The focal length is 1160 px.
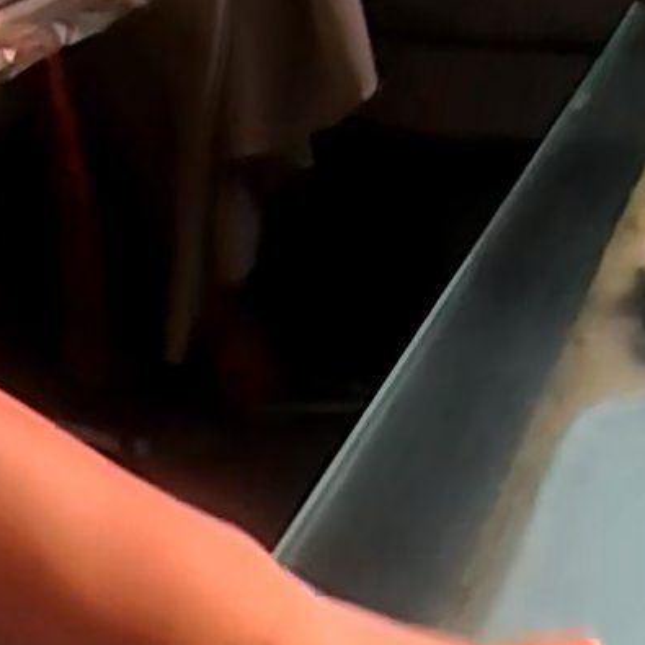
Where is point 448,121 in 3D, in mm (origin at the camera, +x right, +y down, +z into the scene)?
(188, -301, 1725)

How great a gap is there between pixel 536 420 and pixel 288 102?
3.701ft

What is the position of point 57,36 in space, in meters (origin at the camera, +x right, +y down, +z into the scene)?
(-0.309, -0.333, 1.324)

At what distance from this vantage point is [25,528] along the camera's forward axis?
0.268 m

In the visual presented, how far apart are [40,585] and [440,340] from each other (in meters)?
0.393

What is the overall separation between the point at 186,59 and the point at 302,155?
26.5 centimetres

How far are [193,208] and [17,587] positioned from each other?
1.500 m

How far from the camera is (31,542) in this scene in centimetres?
26.9

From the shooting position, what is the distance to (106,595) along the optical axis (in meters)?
0.273

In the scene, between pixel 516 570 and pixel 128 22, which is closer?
pixel 516 570

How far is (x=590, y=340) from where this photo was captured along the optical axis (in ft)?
2.066

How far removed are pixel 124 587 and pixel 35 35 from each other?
3.820ft

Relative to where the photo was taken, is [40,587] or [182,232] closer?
[40,587]

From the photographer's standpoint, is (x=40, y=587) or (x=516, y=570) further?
(x=516, y=570)

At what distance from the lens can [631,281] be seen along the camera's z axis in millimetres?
680

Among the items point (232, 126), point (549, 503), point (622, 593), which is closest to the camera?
point (622, 593)

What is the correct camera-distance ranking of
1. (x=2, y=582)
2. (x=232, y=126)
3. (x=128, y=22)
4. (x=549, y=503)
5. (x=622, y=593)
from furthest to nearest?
1. (x=232, y=126)
2. (x=128, y=22)
3. (x=549, y=503)
4. (x=622, y=593)
5. (x=2, y=582)

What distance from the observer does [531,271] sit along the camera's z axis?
0.692 meters

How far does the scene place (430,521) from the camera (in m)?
0.505

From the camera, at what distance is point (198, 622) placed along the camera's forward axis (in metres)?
0.274

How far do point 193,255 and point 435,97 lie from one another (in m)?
0.439

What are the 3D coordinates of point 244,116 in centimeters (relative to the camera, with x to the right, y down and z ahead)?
(-11.2, -29.4, 163.9)

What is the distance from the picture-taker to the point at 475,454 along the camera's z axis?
54.5 cm
